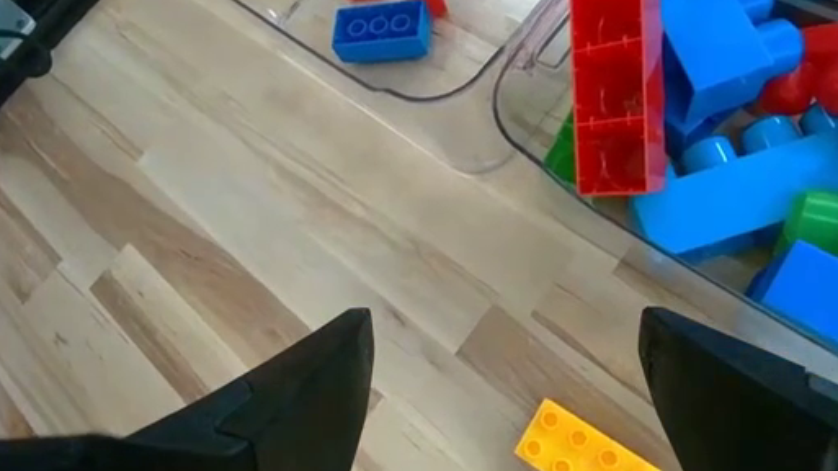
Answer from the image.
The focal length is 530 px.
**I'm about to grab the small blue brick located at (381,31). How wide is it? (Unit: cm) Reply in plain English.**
Approximately 3.9 cm.

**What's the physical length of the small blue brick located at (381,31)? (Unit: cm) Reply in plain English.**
close to 7.0 cm

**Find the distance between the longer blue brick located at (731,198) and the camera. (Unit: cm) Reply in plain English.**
Roughly 26.1 cm.

